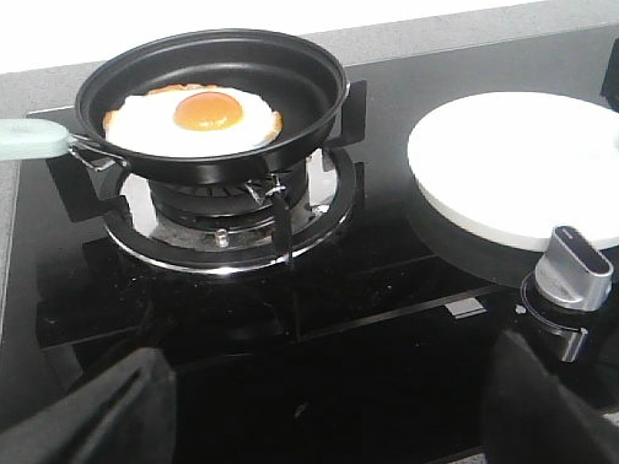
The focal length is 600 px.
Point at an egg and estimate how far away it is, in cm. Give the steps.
Location: (177, 120)
Endpoints: (103, 120), (281, 120)
Apparent span = 281 - 103 = 178 px
Physical span ≈ 10.9 cm
Depth = focal length · physical span / apparent span = 600 · 10.9 / 178 = 36.7 cm
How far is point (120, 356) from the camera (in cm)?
32.4
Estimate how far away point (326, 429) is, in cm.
29.3
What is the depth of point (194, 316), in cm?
34.8
